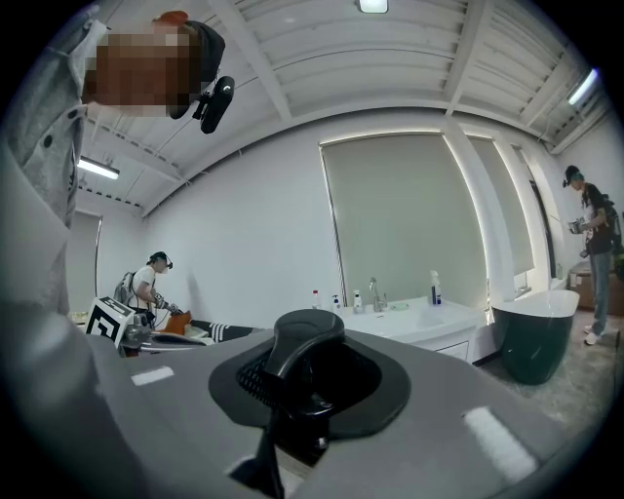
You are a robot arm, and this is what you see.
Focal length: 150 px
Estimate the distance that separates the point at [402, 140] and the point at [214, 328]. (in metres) 2.939
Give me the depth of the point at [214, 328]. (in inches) 51.4
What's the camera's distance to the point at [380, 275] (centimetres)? 123.5
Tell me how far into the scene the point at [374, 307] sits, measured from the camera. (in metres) 0.986
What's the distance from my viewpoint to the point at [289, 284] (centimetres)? 127.2
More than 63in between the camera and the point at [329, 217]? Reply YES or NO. NO
